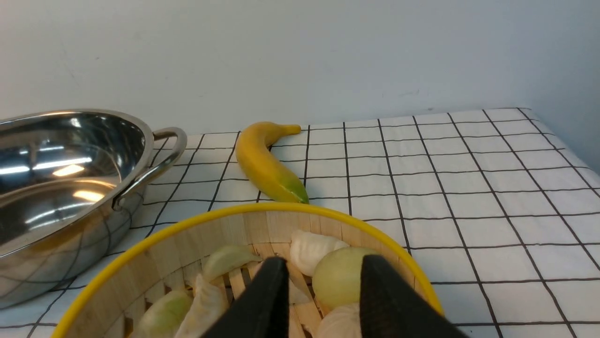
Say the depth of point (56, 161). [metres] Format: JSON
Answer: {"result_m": 0.445}
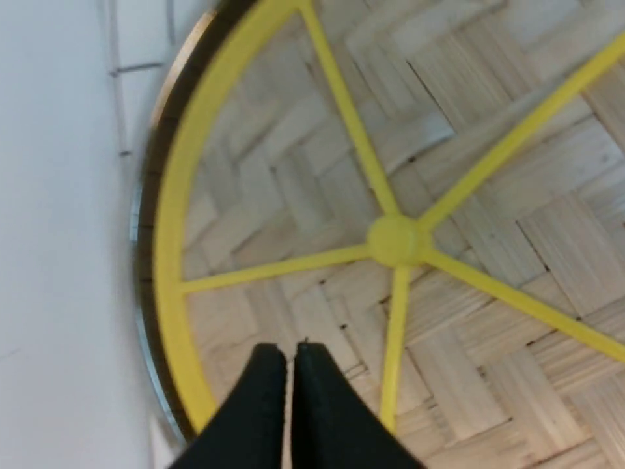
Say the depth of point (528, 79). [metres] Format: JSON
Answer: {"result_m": 0.163}
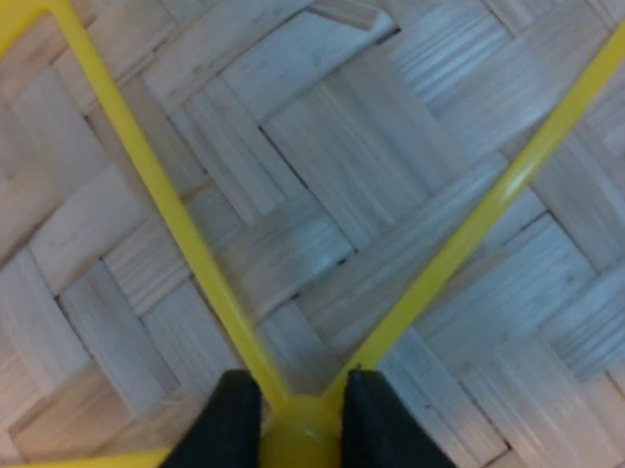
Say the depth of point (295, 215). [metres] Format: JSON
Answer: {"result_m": 0.129}
